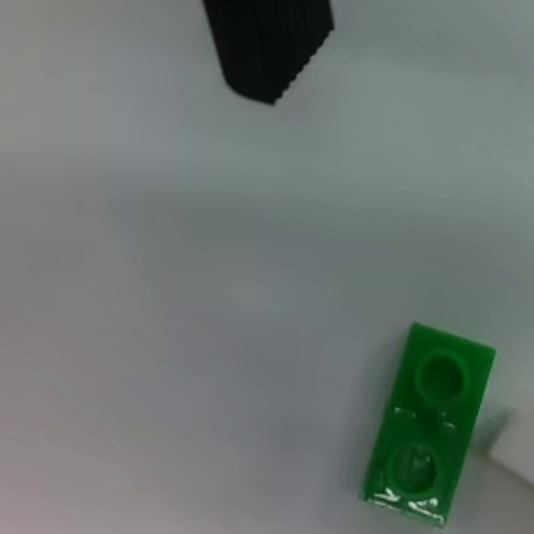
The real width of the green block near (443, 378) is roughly 1.5 cm.
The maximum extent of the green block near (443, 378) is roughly 3.0 cm.
